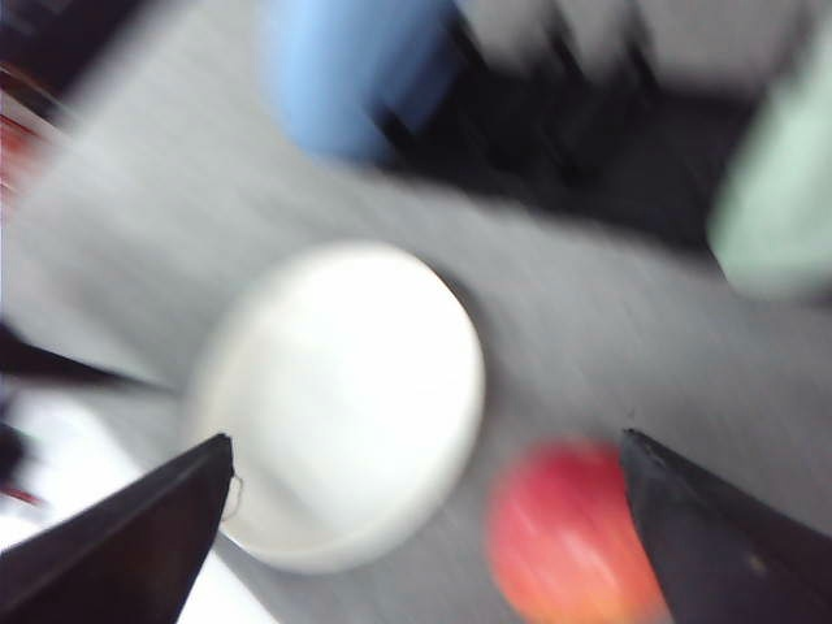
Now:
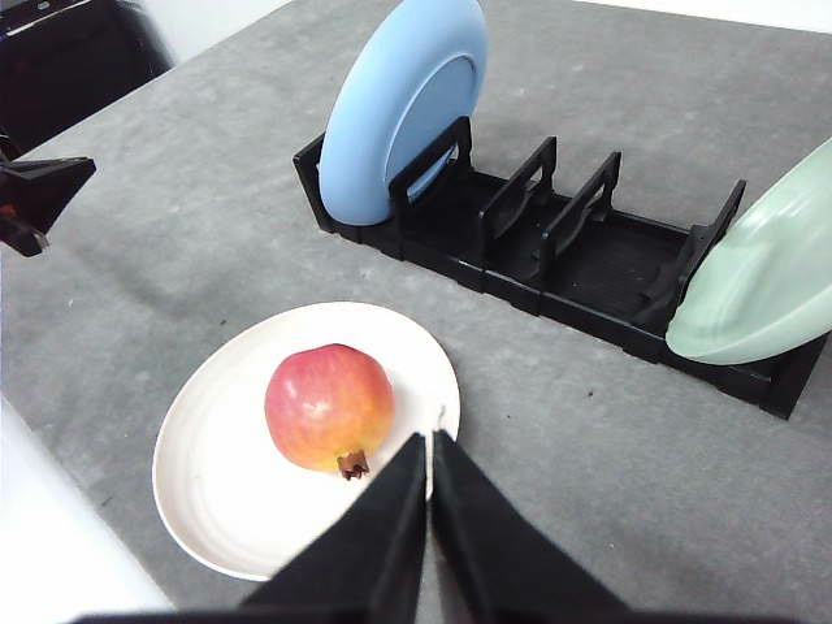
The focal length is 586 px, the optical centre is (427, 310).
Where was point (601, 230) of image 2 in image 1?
[633, 100]
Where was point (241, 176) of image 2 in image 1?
[237, 115]
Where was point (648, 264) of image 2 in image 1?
[694, 136]
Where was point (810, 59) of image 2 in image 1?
out of view
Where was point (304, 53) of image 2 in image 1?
out of view
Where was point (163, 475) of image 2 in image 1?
hidden
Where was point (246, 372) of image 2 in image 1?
[268, 347]
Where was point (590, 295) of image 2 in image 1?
[623, 193]
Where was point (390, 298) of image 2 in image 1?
[400, 235]
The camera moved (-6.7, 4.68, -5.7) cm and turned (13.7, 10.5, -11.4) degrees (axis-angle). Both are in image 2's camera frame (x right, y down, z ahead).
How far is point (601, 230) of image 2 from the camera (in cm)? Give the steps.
Same point in image 1: (633, 100)
Lens distortion: small
Corrected for the turn = (633, 100) rotated by (-13.7, -10.5, 11.4) degrees = (532, 284)
Shift in x = 532 - 601 = -69 px
Pixels from centre = 532 - 427 = 105 px
Depth = (focal length * move right - pixels from centre * move ahead) / shift = (586 * (-6.7) - 105 * (-5.7)) / (-69) = (-3926.2 - (-598.5)) / (-69) = -3327.7 / (-69) = 48.2 cm
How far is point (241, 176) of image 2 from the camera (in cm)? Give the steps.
Same point in image 1: (237, 115)
Lens distortion: small
Corrected for the turn = (237, 115) rotated by (-13.7, -10.5, 11.4) degrees = (156, 209)
Shift in x = 156 - 241 = -85 px
Pixels from centre = 156 - 427 = -271 px
Depth = (focal length * move right - pixels from centre * move ahead) / shift = (586 * (-6.7) - (-271) * (-5.7)) / (-85) = (-3926.2 - 1544.7) / (-85) = -5470.9 / (-85) = 64.4 cm
